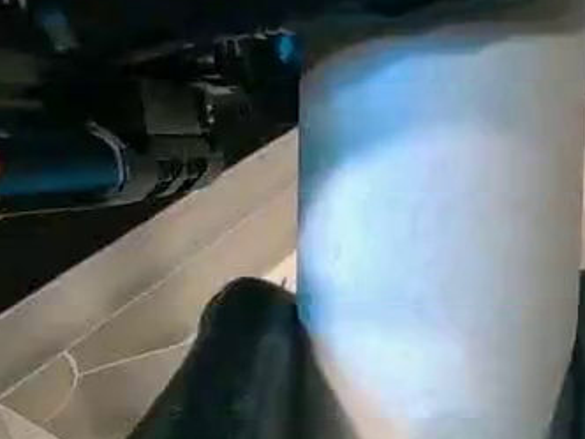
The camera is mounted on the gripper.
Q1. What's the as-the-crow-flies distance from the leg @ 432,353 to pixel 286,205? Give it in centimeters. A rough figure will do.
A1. 35

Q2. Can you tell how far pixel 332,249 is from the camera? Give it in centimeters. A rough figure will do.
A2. 9

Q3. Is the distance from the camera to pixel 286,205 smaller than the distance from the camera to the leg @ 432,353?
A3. no

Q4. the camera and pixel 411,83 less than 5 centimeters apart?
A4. no

